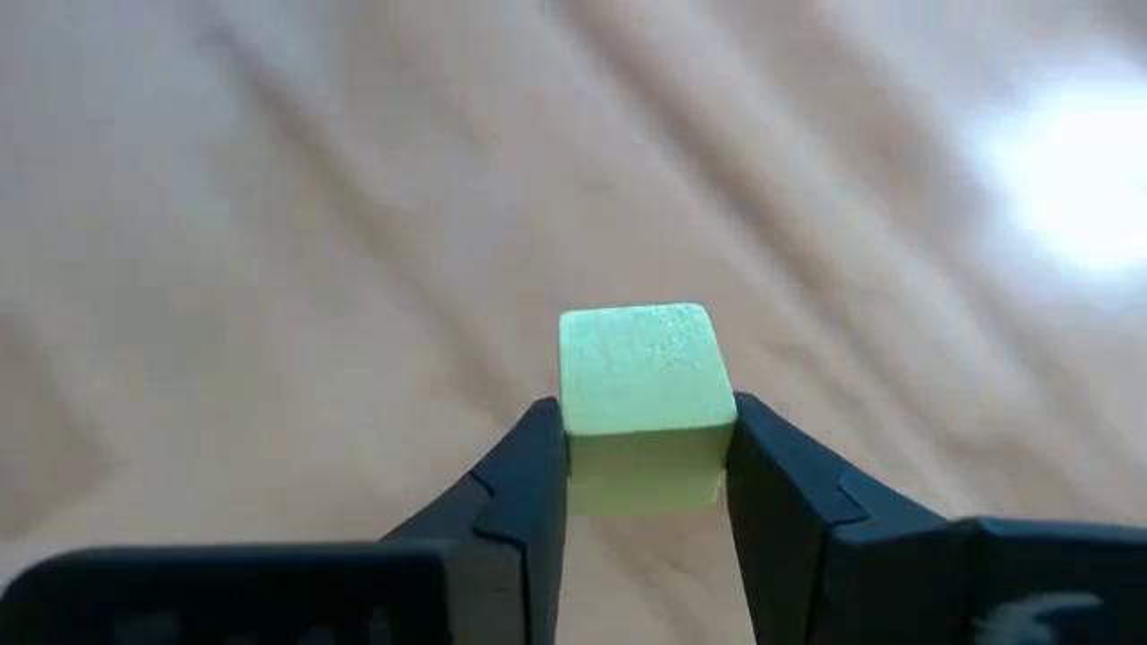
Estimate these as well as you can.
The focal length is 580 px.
Edge to edge, the yellow-green block seen at [647, 375] spans 29mm.
The distance between the lens and the yellow-green block seen at [647, 375] is 103mm.
